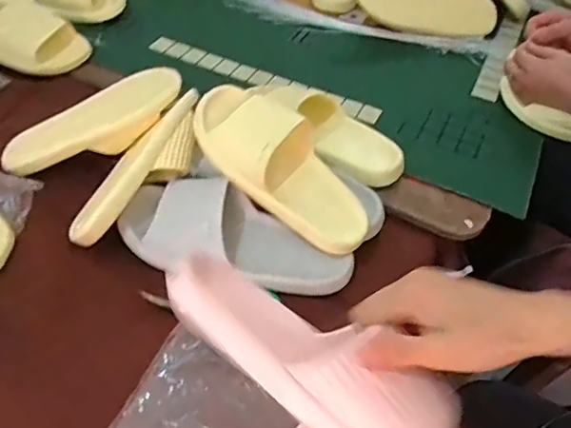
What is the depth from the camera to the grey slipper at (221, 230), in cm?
62.2
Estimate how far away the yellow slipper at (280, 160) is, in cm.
63.7
